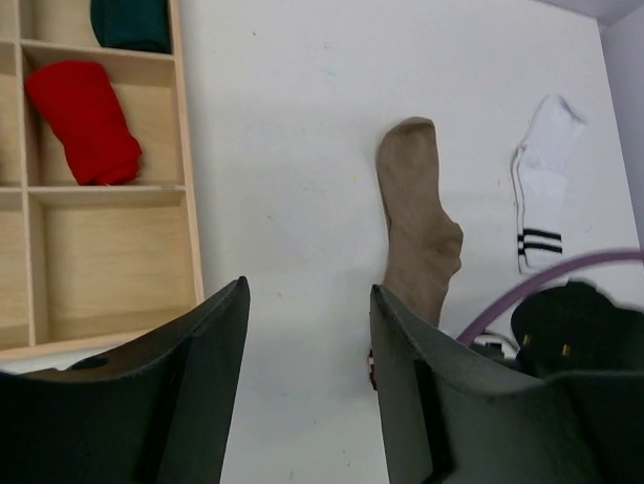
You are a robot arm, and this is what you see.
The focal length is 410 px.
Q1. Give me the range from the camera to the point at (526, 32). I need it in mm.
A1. ~605 millimetres.

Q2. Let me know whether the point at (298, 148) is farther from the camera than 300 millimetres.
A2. Yes.

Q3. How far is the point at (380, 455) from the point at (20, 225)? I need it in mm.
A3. ~383 millimetres.

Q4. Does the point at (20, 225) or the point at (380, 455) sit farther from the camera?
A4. The point at (380, 455).

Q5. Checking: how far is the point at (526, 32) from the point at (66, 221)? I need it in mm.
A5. ~651 millimetres.

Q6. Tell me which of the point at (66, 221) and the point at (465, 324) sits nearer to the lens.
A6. The point at (66, 221).

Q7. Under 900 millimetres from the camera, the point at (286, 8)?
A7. Yes.

